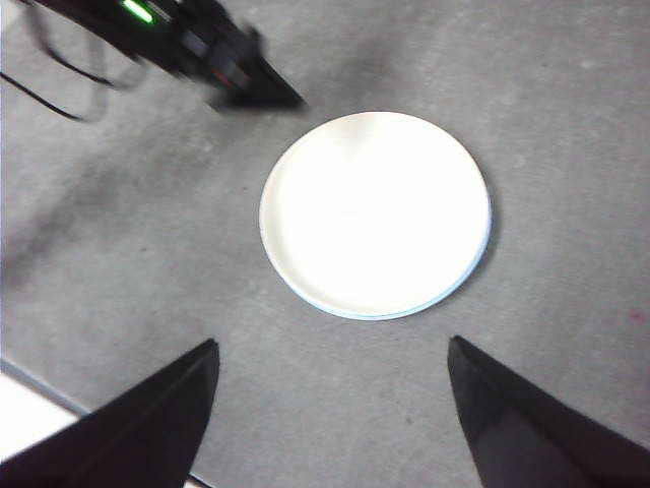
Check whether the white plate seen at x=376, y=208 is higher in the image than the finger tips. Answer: Yes.
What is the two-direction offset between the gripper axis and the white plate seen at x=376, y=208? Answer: Right by 4.2 cm and down by 5.7 cm.
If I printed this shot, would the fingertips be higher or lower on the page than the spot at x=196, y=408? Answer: Higher.
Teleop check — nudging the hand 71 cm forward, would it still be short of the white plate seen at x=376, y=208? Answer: No.
